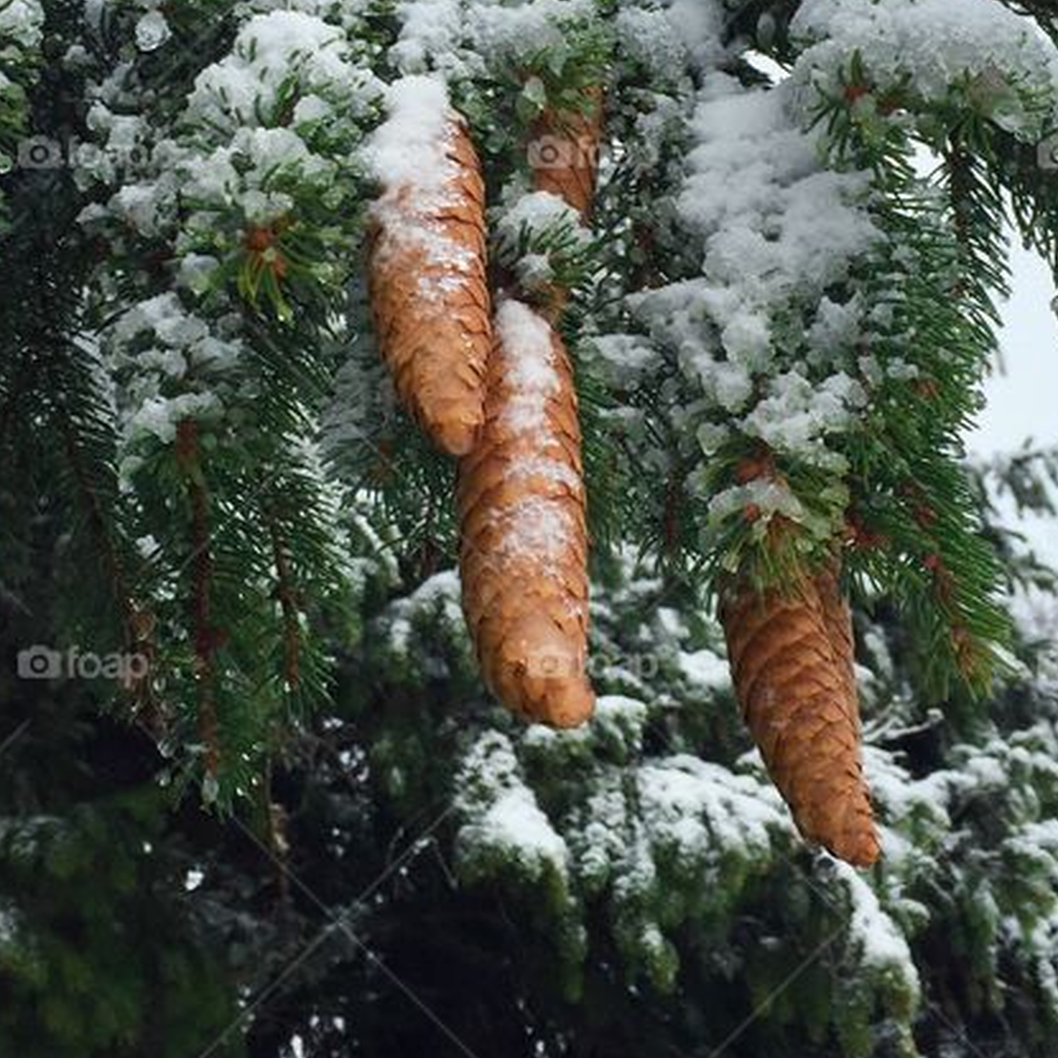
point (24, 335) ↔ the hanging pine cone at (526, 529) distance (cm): 31.5
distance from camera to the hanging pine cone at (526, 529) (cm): 53.2
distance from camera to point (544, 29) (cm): 65.0
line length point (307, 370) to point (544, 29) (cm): 13.8
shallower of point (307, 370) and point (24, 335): point (307, 370)
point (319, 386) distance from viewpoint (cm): 64.8
